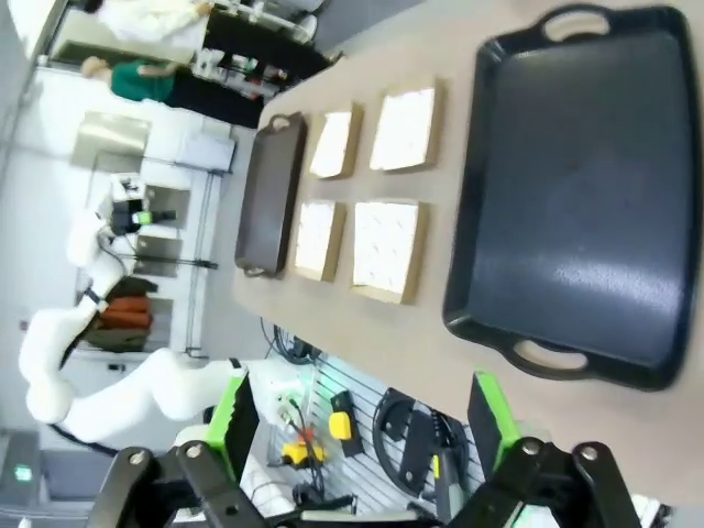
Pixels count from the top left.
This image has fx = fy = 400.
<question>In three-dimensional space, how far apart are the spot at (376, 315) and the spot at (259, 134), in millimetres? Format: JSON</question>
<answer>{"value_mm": 697}</answer>
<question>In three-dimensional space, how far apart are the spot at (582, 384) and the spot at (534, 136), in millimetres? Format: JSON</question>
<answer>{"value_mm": 278}</answer>
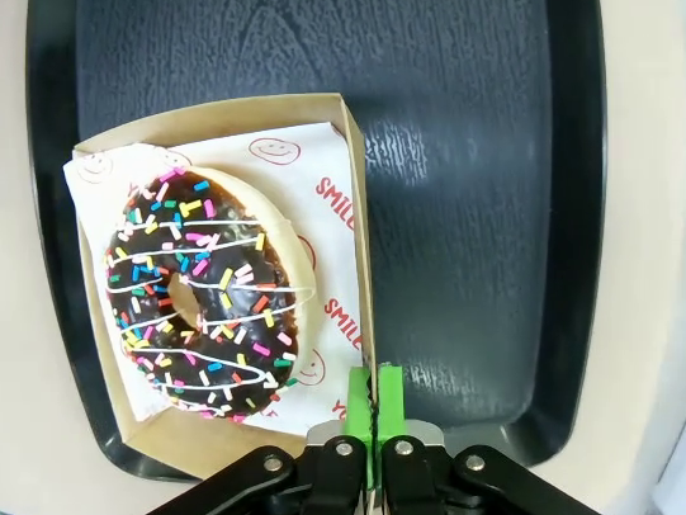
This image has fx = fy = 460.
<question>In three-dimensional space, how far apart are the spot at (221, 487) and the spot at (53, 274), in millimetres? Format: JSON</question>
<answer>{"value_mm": 185}</answer>
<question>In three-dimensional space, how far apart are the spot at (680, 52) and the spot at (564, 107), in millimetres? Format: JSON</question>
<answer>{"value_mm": 100}</answer>
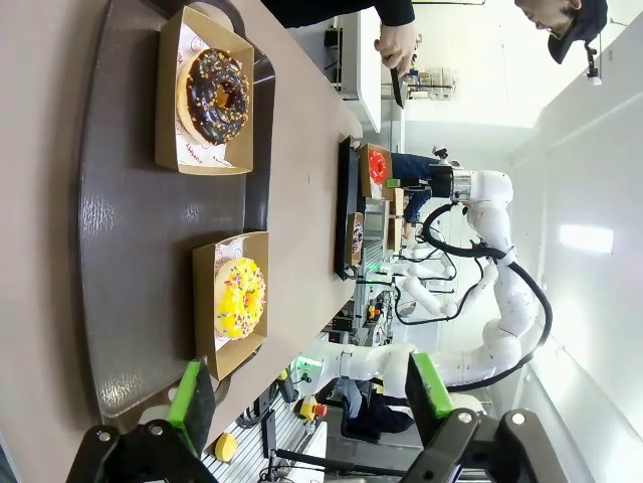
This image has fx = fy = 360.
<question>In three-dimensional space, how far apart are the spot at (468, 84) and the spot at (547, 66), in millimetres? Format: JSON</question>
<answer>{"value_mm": 1024}</answer>
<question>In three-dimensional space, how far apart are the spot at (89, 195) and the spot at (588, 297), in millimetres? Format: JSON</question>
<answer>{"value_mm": 3124}</answer>
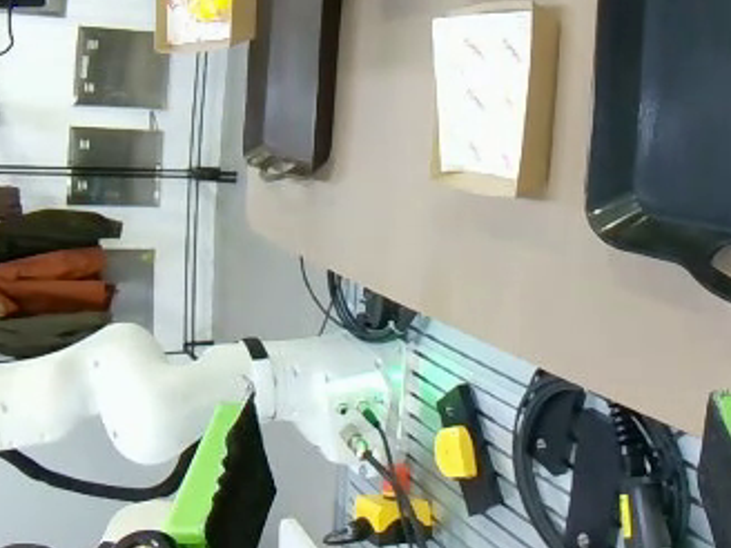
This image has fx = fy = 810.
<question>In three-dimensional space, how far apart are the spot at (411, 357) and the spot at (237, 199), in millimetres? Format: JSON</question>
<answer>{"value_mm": 3211}</answer>
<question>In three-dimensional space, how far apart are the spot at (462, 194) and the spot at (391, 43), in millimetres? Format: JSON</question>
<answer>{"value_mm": 207}</answer>
